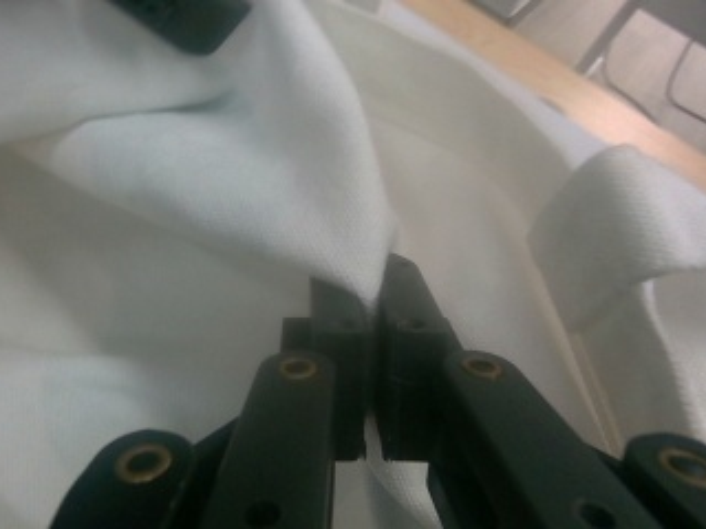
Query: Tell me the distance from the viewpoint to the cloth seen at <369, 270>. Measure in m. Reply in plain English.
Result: From where the picture was taken, the cloth seen at <369, 270> is about 0.096 m away.
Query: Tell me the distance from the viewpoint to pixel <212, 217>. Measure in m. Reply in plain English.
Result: From where the picture was taken, pixel <212, 217> is about 0.113 m away.
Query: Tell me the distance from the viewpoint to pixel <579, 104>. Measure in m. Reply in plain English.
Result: From where the picture was taken, pixel <579, 104> is about 0.405 m away.
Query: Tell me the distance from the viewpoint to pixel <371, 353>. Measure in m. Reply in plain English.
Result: From where the picture was taken, pixel <371, 353> is about 0.084 m away.
